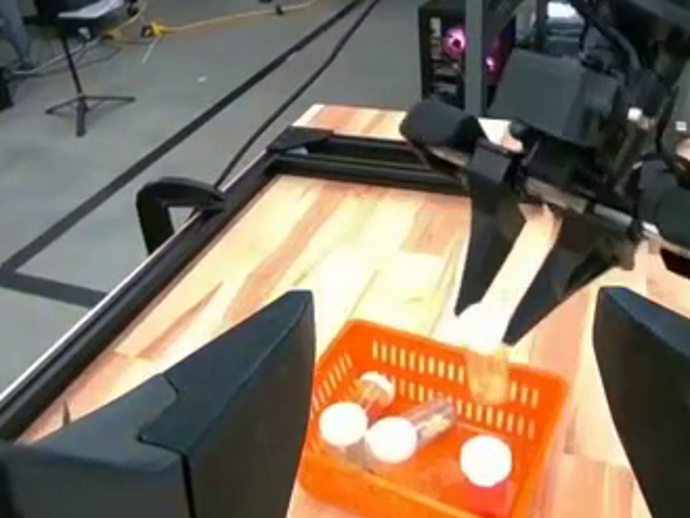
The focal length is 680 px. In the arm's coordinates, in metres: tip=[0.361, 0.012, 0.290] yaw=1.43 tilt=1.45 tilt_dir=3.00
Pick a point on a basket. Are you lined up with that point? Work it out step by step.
Basket: pixel (420, 361)
Where the gripper would land, going straight down: below the image
Gap right in the image ≈ -0.001 m
Gap up in the image ≈ 0.265 m
Image right, in the arm's axes = (cos(yaw), sin(yaw)) = (cos(1.43), sin(1.43)) = (0.140, 0.990)
Image up, in the arm's axes = (-sin(yaw), cos(yaw)) = (-0.990, 0.140)
Move = gap right · image right + gap up · image up = -0.001 · (0.140, 0.990) + 0.265 · (-0.990, 0.140) = (-0.262, 0.036) m
Target = tip + move = (0.361, 0.012) + (-0.262, 0.036) = (0.099, 0.048) m
Distance to move = √((-0.262)² + 0.036²) = 0.264 m
Lined up (within 0.02 m)? 0.264 ≥ 0.02, so no
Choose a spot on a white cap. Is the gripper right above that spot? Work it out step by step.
White cap: pixel (485, 454)
Where the gripper would land, going straight down: below the image
Gap right in the image ≈ 0.030 m
Gap up in the image ≈ 0.170 m
Image right, in the arm's axes = (cos(yaw), sin(yaw)) = (cos(1.43), sin(1.43)) = (0.140, 0.990)
Image up, in the arm's axes = (-sin(yaw), cos(yaw)) = (-0.990, 0.140)
Move = gap right · image right + gap up · image up = 0.030 · (0.140, 0.990) + 0.170 · (-0.990, 0.140) = (-0.164, 0.054) m
Target = tip + move = (0.361, 0.012) + (-0.164, 0.054) = (0.197, 0.066) m
Distance to move = √((-0.164)² + 0.054²) = 0.173 m
Lined up (within 0.02 m)? 0.173 ≥ 0.02, so no
